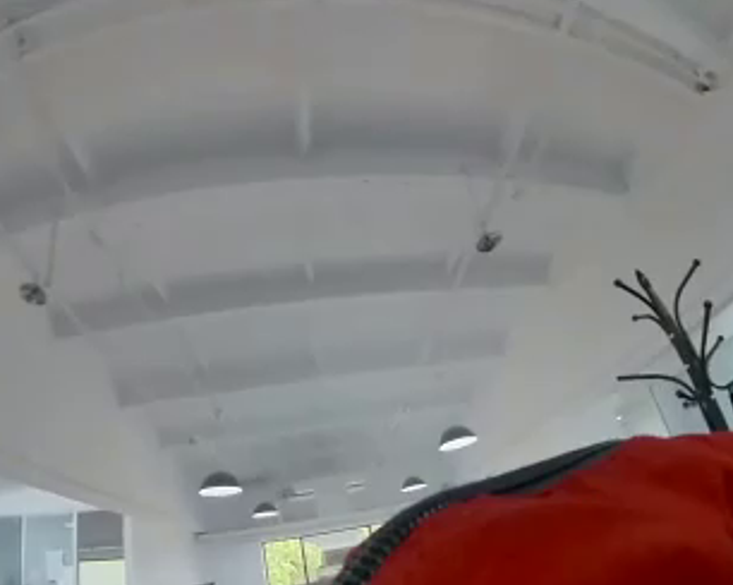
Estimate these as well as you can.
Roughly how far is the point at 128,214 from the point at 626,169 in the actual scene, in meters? 4.2 meters
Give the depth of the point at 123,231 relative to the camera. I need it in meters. 2.7 meters
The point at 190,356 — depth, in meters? 4.1 meters
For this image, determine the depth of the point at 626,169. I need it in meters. 3.0 meters
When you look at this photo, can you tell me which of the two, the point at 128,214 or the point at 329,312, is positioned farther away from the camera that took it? the point at 329,312
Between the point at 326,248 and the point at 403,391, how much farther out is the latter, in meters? 2.1 meters
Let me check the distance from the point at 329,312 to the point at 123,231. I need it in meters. 2.2 meters
